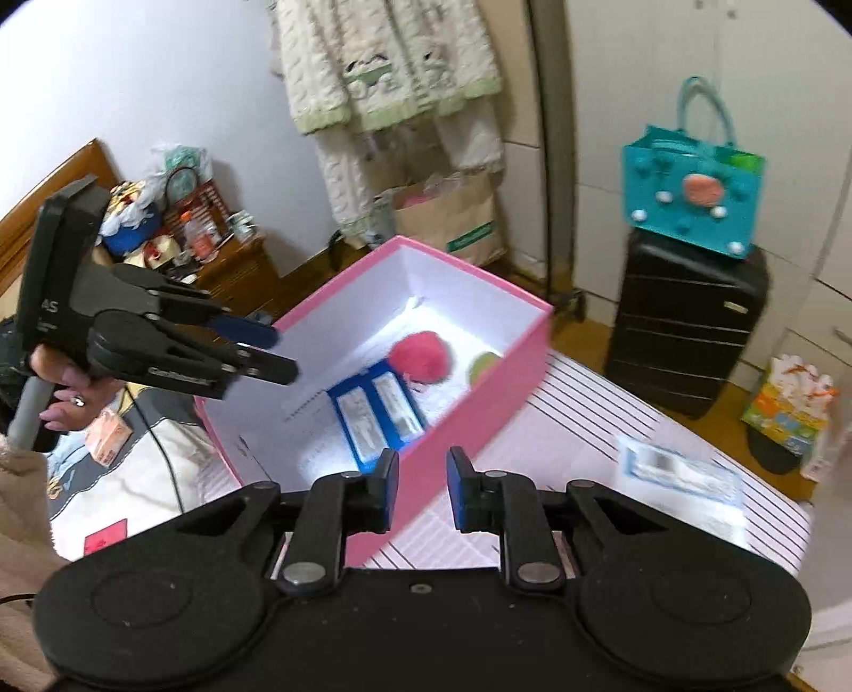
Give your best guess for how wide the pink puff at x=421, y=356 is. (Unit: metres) 0.062 meters
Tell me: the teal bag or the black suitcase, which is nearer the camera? the teal bag
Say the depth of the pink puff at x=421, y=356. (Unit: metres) 0.414 meters
